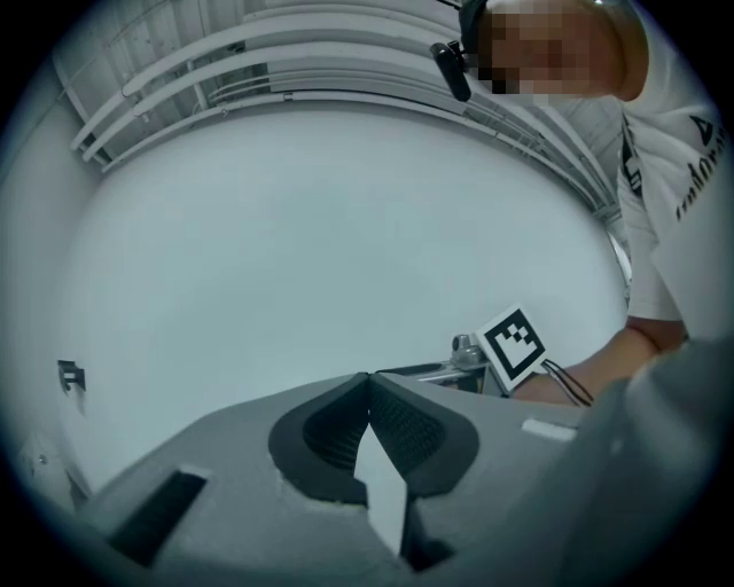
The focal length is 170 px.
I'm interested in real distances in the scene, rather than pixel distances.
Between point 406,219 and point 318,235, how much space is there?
0.275 metres

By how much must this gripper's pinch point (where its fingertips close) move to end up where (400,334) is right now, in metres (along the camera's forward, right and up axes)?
(0.300, 0.074, -0.052)

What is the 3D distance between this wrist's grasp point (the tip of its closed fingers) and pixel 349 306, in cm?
30.7

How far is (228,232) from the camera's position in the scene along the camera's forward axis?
0.420m

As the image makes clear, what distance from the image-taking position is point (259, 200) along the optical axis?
464mm

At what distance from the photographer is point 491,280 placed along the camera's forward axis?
1.659ft

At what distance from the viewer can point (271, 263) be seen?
41.5 cm

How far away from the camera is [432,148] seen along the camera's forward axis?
2.245 ft

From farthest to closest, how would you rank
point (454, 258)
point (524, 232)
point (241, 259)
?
1. point (524, 232)
2. point (454, 258)
3. point (241, 259)

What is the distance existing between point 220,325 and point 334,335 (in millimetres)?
292

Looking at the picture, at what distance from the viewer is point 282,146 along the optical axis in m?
0.552

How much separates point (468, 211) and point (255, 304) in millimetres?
776

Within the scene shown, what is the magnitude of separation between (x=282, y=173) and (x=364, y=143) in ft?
1.228

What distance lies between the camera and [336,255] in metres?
0.445

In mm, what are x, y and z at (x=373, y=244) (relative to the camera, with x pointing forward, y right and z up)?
(470, 17, 128)

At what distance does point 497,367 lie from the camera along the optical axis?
11.8 cm

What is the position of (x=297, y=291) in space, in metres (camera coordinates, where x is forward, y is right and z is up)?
(0.404, -0.170, -0.002)

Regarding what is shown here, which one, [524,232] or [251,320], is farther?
[524,232]

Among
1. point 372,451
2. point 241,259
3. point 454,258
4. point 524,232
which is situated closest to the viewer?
point 372,451

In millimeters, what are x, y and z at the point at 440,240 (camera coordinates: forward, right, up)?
(513, 234, 161)

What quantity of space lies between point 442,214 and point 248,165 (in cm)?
75.4

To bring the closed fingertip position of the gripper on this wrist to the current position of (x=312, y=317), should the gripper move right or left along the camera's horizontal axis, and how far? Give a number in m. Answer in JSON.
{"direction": "left", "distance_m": 0.136}

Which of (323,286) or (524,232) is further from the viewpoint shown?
(524,232)

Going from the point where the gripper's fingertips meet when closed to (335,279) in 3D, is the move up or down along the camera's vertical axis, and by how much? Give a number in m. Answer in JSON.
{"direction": "up", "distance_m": 0.083}

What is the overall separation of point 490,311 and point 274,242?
2.185 feet

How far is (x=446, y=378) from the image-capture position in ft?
0.474

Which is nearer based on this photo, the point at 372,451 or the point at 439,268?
the point at 372,451
